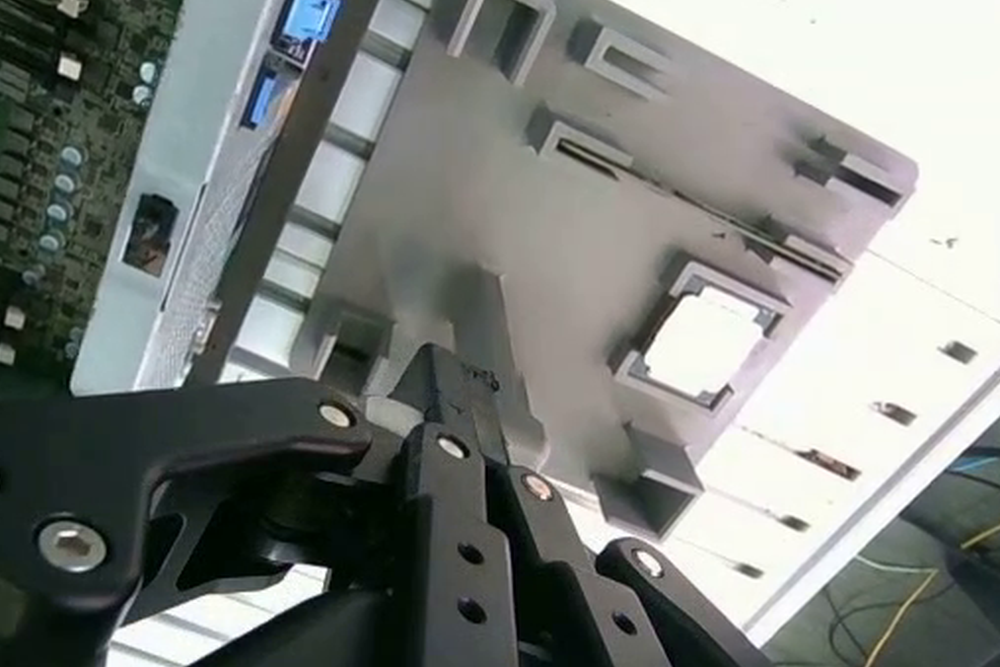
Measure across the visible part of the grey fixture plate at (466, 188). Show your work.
True span ≈ 21.5 cm
Opposite edges: (375, 149), (801, 326)
Apparent span = √((801 − 375)² + (326 − 149)²) = 461 px
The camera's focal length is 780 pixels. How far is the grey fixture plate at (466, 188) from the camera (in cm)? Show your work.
Depth = focal length × true span / apparent span = 780 × 21.5 / 461 = 36.4 cm
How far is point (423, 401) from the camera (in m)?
0.152
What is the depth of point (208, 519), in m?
0.104
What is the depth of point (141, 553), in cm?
7.7
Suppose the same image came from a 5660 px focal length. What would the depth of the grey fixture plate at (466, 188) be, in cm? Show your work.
Depth = focal length × true span / apparent span = 5660 × 21.5 / 461 = 264.0 cm
